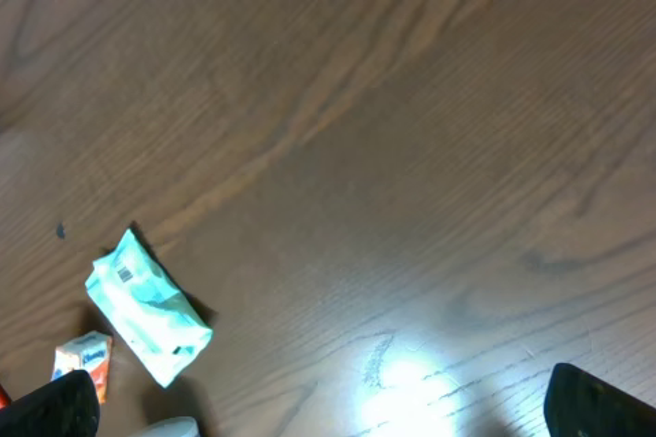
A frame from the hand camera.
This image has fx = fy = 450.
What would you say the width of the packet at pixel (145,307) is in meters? 0.070 m
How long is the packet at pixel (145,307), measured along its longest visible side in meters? 0.130 m
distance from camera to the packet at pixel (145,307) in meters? 0.409 m
